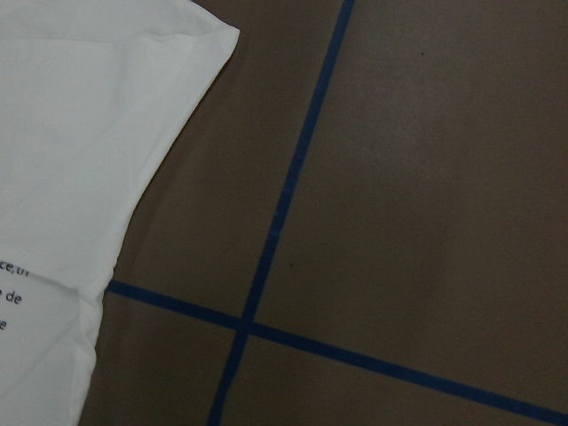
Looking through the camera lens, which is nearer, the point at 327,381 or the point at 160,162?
the point at 327,381

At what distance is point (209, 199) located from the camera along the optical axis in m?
0.341

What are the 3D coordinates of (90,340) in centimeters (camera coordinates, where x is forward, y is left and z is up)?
(32.4, 15.3, -10.2)

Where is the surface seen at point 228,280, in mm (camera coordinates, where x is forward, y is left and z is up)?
(330, 46, -55)

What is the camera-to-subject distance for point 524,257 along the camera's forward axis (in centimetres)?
32.7

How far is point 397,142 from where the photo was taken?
34.5cm

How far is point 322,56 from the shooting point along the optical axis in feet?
1.177

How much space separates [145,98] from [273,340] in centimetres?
23.2

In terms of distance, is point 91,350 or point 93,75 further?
point 93,75

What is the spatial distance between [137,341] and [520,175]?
0.338m

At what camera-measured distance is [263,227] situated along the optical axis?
0.336m

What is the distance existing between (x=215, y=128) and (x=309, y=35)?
0.385ft

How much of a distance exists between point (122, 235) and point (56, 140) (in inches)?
4.05

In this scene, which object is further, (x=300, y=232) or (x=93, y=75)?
(x=93, y=75)

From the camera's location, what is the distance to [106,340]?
1.067 feet

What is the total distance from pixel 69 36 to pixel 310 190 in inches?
10.14

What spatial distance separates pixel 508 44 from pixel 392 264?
0.219 metres

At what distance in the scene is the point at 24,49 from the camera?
1.205 ft

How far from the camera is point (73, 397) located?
0.317 metres

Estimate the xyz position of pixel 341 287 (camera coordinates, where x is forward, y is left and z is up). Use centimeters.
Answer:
(32.7, -4.5, -6.1)

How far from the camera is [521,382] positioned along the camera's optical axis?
0.313 metres
